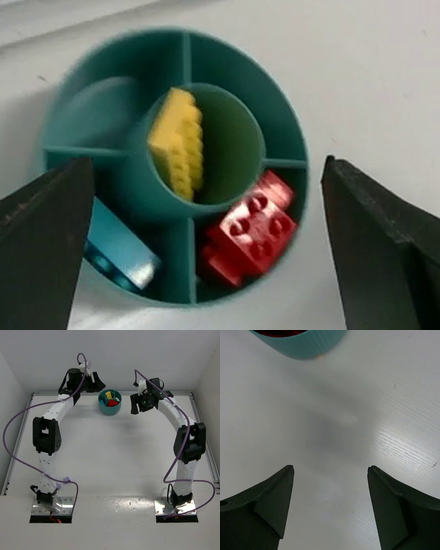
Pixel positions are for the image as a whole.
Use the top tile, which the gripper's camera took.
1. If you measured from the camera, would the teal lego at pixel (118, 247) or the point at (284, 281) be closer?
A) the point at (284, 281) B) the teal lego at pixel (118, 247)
B
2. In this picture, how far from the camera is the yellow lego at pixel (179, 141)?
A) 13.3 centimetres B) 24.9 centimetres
B
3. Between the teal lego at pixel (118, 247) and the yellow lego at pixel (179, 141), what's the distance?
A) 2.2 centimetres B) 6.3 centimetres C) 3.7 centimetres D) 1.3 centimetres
B
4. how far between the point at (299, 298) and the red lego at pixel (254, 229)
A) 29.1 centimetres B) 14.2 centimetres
B
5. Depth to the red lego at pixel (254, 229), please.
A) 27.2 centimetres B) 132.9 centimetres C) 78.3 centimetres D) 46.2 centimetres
A
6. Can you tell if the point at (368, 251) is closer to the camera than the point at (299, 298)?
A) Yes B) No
A
